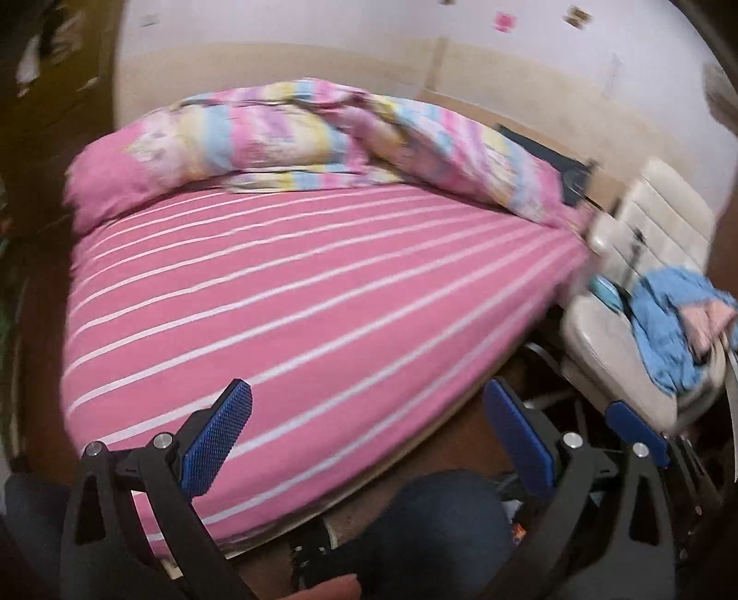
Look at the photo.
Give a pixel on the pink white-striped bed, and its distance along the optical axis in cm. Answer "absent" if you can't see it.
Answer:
<300, 295>, 42 cm
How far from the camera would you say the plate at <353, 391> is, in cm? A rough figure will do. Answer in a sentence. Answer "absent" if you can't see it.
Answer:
absent
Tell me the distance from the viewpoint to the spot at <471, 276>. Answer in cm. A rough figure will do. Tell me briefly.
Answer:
55 cm or so.
